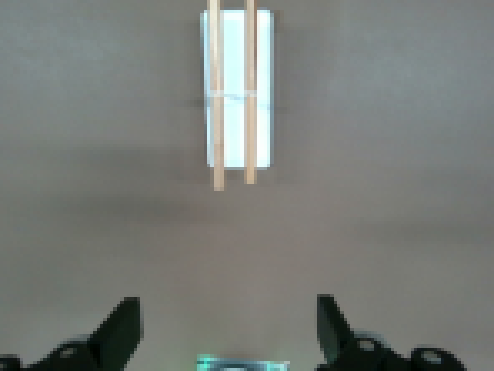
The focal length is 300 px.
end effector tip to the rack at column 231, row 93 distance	13.8 in
